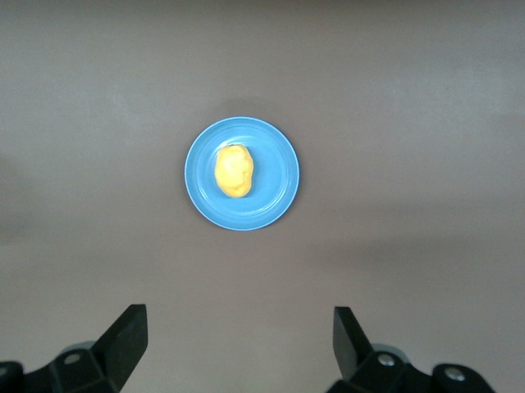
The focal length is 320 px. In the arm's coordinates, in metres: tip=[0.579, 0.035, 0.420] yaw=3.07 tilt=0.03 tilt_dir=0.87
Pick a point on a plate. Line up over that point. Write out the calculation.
Plate: pixel (271, 196)
Going straight down, the gripper lands at: (260, 198)
Offset right in the picture ≈ 0.019 m
Offset up in the picture ≈ 0.001 m
Picture right, in the arm's axes = (cos(yaw), sin(yaw)) = (cos(3.07), sin(3.07)) = (-0.997, 0.072)
Picture up, in the arm's axes = (-sin(yaw), cos(yaw)) = (-0.072, -0.997)
Move = offset right × picture right + offset up × picture up = 0.019 × (-0.997, 0.072) + 0.001 × (-0.072, -0.997) = (-0.019, 0.000) m
New position = tip + move = (0.579, 0.035) + (-0.019, 0.000) = (0.560, 0.035) m
Distance to move = √((-0.019)² + 0.000²) = 0.019 m
Lined up to begin with (within 0.02 m)? 0.019 < 0.02, so yes
